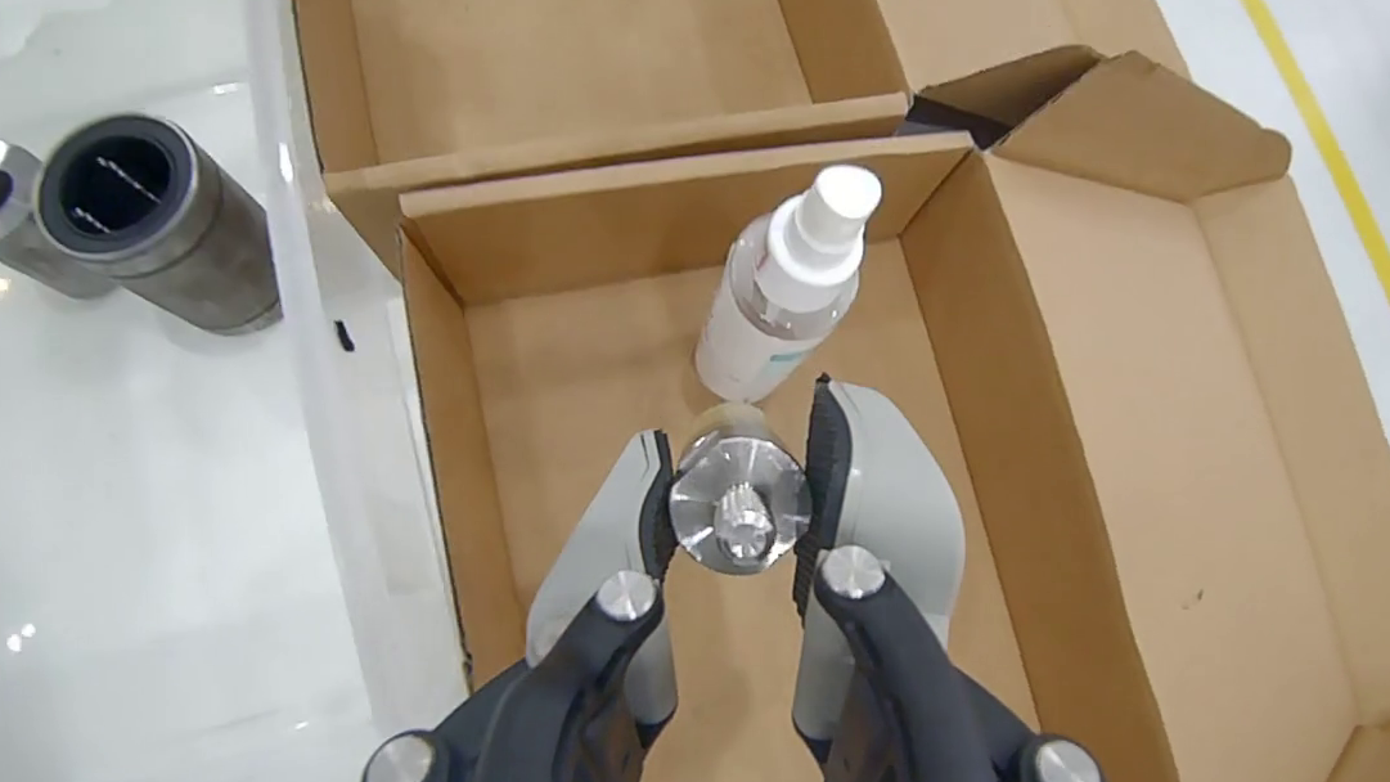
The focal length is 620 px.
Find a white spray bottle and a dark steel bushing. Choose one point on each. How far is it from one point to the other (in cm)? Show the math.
White spray bottle: at (785, 296), depth ≈ 16.9 cm
Dark steel bushing: at (153, 224), depth ≈ 17.4 cm
Gap across the image ≈ 19.1 cm
Depth gap = 17.4 - 16.9 = 0.5 cm
Distance = √(gap across the image² + depth gap²) = √(19.1² + 0.5²) = 19.1 cm
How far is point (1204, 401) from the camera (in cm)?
29.0
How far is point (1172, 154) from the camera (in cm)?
28.8
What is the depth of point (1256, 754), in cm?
24.2
